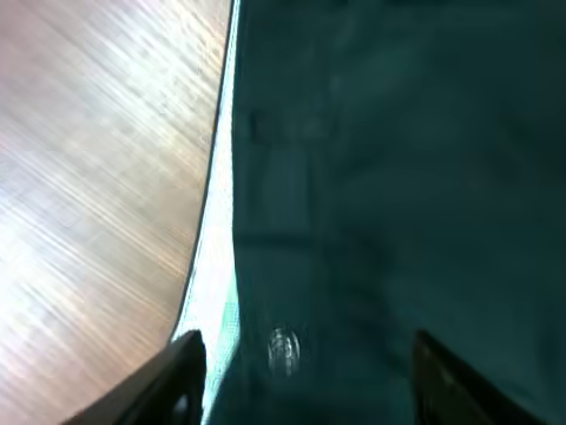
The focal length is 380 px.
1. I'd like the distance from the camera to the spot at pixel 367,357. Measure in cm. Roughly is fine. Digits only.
19
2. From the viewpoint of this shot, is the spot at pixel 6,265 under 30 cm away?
Yes
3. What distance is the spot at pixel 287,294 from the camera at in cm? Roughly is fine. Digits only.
18
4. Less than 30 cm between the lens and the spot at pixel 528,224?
Yes
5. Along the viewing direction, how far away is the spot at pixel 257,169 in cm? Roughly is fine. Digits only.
18
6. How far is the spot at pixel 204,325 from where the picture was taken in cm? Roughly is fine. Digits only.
18
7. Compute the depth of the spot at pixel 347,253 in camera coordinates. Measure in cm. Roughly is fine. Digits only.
18
